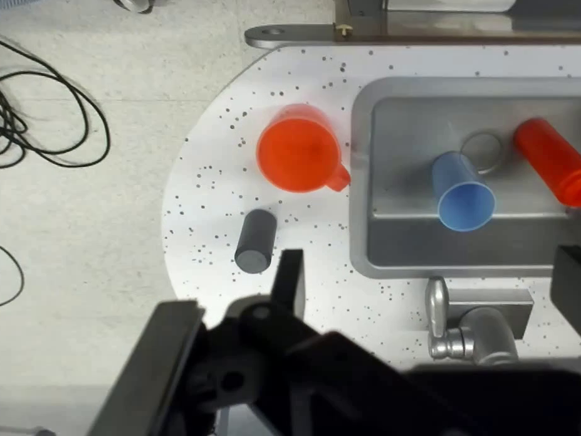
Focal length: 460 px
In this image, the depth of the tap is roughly 401 millimetres.
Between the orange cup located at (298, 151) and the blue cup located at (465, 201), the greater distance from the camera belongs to the blue cup.
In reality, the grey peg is 26 millimetres wide.
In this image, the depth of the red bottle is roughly 366 millimetres.
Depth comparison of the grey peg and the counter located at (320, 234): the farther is the counter.
